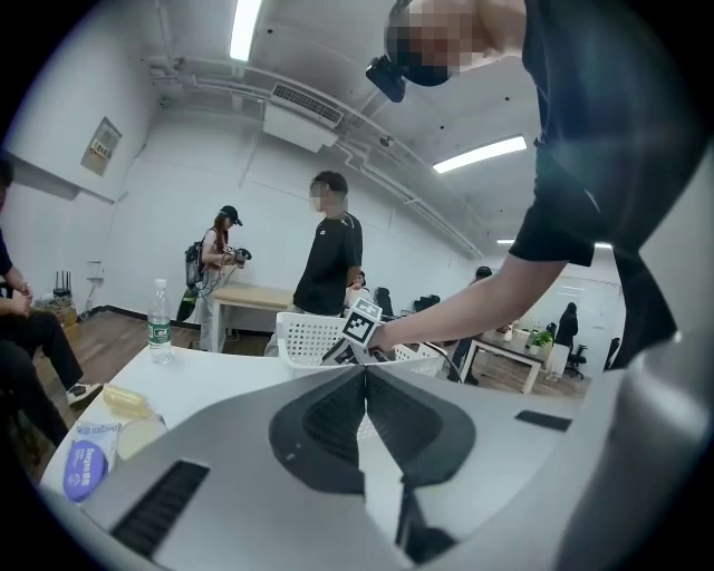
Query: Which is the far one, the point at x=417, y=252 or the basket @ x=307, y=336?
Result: The point at x=417, y=252
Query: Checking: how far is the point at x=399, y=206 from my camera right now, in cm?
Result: 335.3 cm
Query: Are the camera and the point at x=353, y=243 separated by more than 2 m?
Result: No
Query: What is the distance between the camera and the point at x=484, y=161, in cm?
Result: 225.9 cm
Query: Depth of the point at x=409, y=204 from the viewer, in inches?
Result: 120.1 in
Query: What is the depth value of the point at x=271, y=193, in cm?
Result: 205.4 cm
